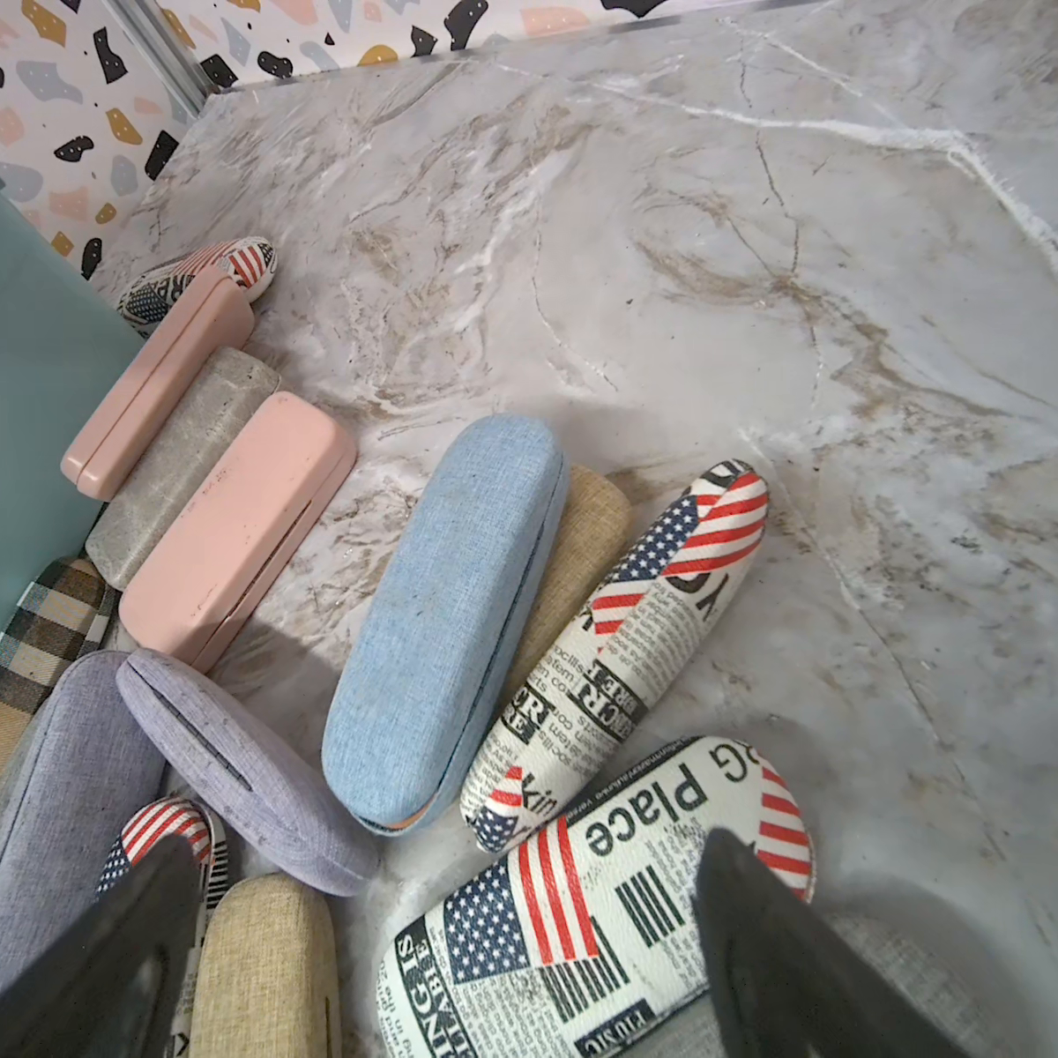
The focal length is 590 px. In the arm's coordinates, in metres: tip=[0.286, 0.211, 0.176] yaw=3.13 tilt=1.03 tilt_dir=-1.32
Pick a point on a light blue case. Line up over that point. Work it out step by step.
Light blue case: at (461, 582)
Going straight down, the gripper lands at: (600, 876)
Error right in the picture ≈ -0.033 m
Error up in the picture ≈ 0.088 m
Picture right, in the arm's axes = (cos(yaw), sin(yaw)) = (cos(3.13), sin(3.13)) = (-1.000, 0.012)
Picture up, in the arm's axes = (-sin(yaw), cos(yaw)) = (-0.012, -1.000)
Move = error right × picture right + error up × picture up = -0.033 × (-1.000, 0.012) + 0.088 × (-0.012, -1.000) = (0.032, -0.088) m
Target = tip + move = (0.286, 0.211) + (0.032, -0.088) = (0.318, 0.123) m
Distance to move = √(0.032² + (-0.088)²) = 0.094 m
Lined up before the move (within 0.02 m)? 0.094 ≥ 0.02, so no
